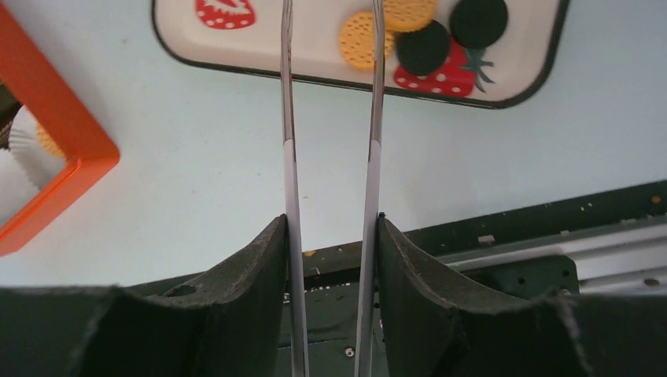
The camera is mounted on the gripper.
### What's the z-distance of the strawberry tray at (354, 78) from the camera?
around 30.7cm

### what depth is the surface at (646, 171) at
around 30.2cm

### Say which is nearer to the lens: the surface at (119, 283) or the surface at (391, 67).
the surface at (391, 67)

### What's the distance from my viewpoint to the surface at (163, 353)?
around 4.3cm

